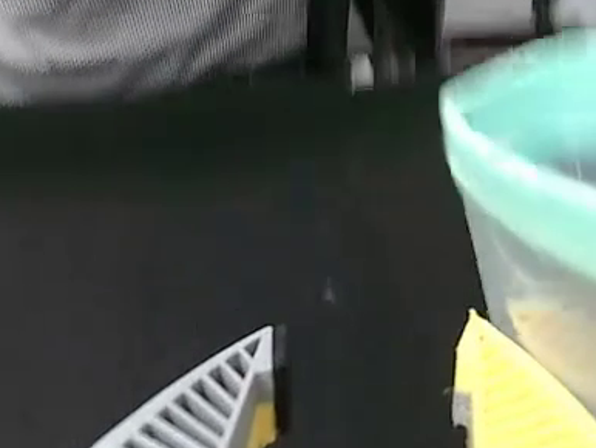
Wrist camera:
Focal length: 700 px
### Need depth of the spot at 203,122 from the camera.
Roughly 49.6 cm from the viewpoint.

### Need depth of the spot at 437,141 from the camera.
Roughly 47.4 cm from the viewpoint.

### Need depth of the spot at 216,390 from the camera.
Roughly 11.1 cm from the viewpoint.

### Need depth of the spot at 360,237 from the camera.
Roughly 40.8 cm from the viewpoint.

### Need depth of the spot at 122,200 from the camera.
Roughly 43.9 cm from the viewpoint.

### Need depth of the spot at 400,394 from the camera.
Roughly 33.0 cm from the viewpoint.

